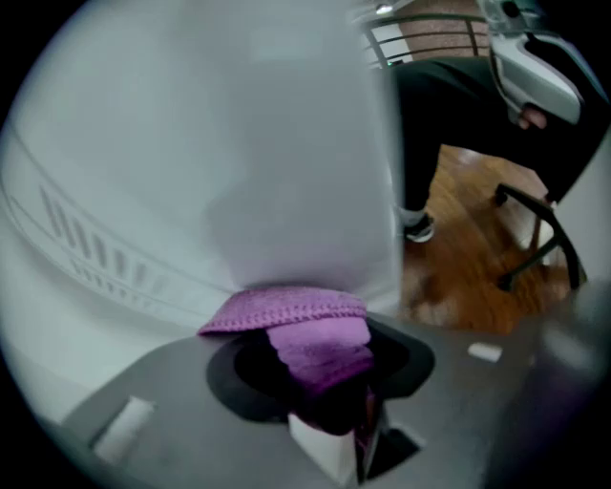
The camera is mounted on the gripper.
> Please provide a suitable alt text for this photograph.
A wrist-camera view shows a gripper with a purple cloth beside a large white surface, while a person in dark trousers is visible in the background.
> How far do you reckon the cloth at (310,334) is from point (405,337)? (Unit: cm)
5 cm
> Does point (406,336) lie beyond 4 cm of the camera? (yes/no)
yes
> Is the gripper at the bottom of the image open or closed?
The gripper appears to be closed on the item it is holding.
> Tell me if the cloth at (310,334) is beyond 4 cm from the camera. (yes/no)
yes
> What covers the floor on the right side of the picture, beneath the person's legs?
The floor there has a brown, wood-look surface.
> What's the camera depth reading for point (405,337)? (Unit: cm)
6 cm
